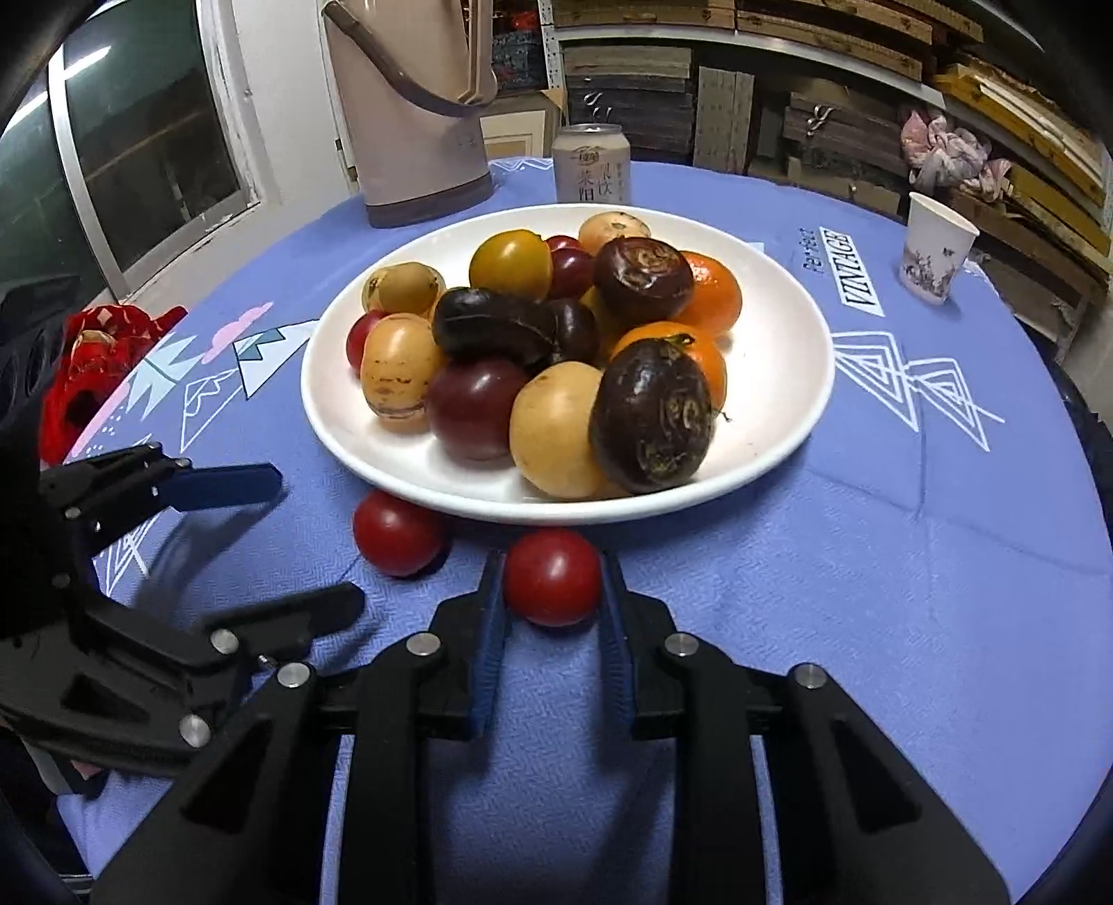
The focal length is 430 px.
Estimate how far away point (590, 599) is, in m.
0.108
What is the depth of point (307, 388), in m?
0.158
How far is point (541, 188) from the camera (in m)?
0.414
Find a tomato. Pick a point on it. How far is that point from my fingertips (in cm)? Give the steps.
Where the fingertips would meet: pixel (553, 576), depth ≈ 12.9 cm
Tomato: pixel (551, 576), depth ≈ 10.5 cm
Forward = object depth − fingertip depth = 10.5 − 12.9 = -2.4 cm
Right of the fingertips ≈ -0.1 cm
Down from the fingertips ≈ -0.7 cm
Straight-line distance = √(forward² + right² + down²) = √((-2.4)² + (-0.1)² + (-0.7)²) = 2.5 cm
